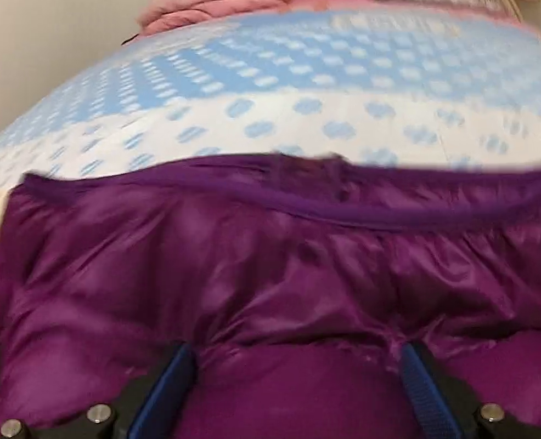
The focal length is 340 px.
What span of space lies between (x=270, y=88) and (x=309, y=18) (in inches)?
19.91

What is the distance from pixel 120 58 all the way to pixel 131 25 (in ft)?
3.56

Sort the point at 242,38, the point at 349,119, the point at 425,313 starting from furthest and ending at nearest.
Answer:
the point at 242,38, the point at 349,119, the point at 425,313

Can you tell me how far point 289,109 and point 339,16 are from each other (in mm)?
574

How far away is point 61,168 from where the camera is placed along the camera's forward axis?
1.055 feet

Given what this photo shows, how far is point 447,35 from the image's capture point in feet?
1.67

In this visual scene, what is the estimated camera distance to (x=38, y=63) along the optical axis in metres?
1.40

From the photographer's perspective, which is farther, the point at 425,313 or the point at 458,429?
the point at 425,313

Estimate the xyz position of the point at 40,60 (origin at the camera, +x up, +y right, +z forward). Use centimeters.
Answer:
(92.7, -129.6, 140.7)

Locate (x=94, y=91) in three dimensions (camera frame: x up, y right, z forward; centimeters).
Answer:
(26.3, -35.3, 57.6)

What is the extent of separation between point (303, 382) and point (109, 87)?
0.65m

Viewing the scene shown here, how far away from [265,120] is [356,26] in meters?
0.45

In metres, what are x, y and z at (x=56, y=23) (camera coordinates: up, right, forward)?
(1.190, -1.271, 1.437)

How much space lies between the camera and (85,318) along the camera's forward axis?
10.7 cm

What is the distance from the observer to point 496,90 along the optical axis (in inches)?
11.82

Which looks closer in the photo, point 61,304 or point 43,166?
point 61,304

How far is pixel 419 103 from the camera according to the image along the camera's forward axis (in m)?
0.29

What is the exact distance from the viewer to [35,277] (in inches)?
4.78

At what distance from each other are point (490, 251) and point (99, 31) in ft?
7.50

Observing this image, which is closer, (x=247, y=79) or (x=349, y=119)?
(x=349, y=119)

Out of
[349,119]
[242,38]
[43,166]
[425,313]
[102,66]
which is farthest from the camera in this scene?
[102,66]

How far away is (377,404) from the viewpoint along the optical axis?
80mm

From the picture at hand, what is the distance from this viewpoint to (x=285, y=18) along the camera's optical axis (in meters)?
0.76
